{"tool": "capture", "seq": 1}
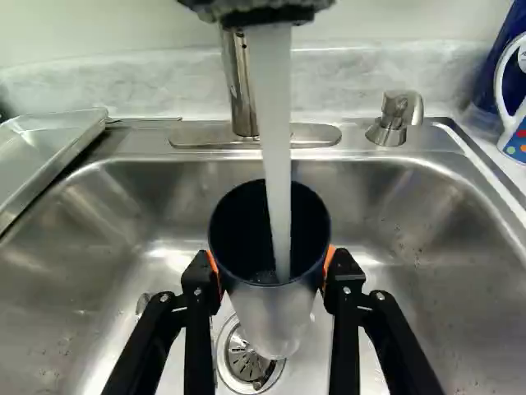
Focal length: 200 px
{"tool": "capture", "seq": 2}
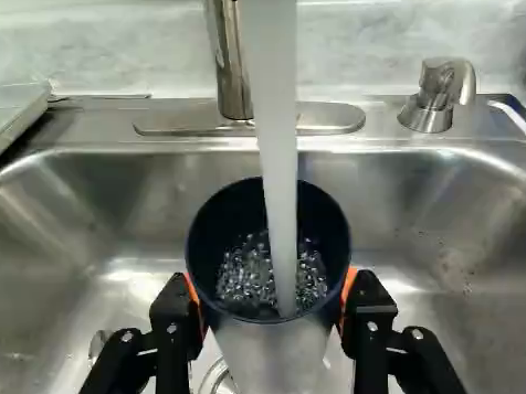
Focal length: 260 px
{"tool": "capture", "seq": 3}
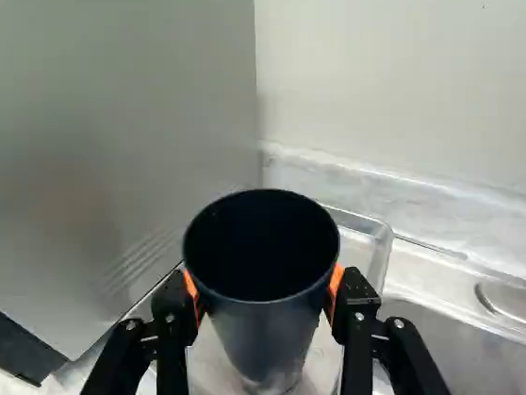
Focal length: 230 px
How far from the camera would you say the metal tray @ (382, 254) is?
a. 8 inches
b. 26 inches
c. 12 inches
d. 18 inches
c

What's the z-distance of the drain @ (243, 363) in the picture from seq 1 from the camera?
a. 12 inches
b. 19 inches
a

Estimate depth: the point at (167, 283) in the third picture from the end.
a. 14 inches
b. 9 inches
a

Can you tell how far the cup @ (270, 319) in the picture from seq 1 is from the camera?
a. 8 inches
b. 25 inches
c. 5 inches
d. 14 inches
c

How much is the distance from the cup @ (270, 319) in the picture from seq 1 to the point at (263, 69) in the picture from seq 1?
5 inches.

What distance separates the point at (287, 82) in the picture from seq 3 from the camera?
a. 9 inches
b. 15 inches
b

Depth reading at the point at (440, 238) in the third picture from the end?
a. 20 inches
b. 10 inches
b

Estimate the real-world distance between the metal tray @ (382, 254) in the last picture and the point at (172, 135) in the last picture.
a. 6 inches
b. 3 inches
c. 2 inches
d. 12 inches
d

